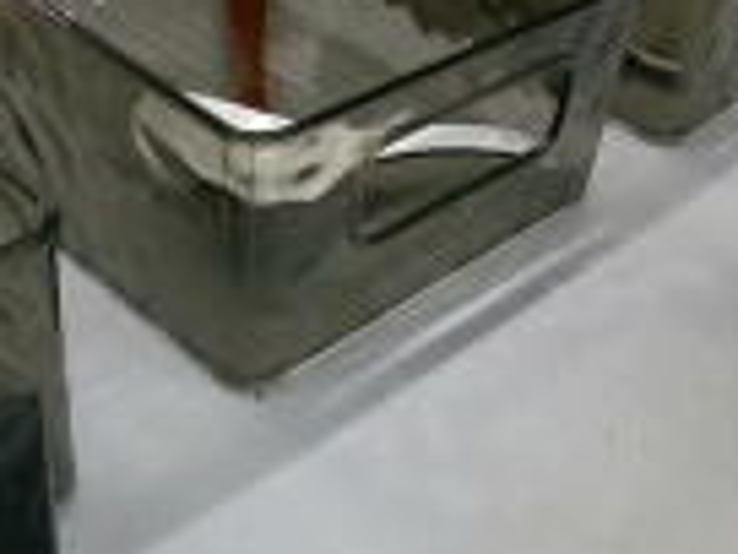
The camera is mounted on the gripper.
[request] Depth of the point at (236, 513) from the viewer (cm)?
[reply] Around 27.2 centimetres.
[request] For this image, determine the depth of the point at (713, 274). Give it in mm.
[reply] Somewhere near 360 millimetres.
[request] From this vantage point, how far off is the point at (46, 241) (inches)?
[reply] Its depth is about 8.8 inches.
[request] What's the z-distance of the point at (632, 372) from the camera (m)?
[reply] Somewhere near 0.323 metres.
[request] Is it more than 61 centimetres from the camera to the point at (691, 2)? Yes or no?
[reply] no
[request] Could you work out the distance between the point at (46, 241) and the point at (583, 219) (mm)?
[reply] Estimated: 199 millimetres.
